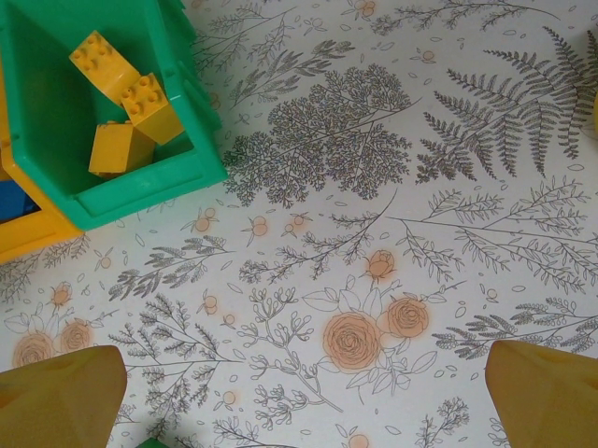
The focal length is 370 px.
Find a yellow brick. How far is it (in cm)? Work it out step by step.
Pixel: (148, 107)
Edge pixels: (135, 84), (167, 141)
Apparent span = √((167 - 135)² + (141 - 84)²) = 65 px
Real span ≈ 4.8 cm
Depth = focal length · real span / apparent span = 370 · 4.8 / 65 = 27.3 cm
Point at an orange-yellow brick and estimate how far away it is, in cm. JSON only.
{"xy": [123, 149], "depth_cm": 27.1}
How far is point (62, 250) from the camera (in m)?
0.310
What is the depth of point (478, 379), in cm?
23.1
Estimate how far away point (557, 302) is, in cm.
22.9
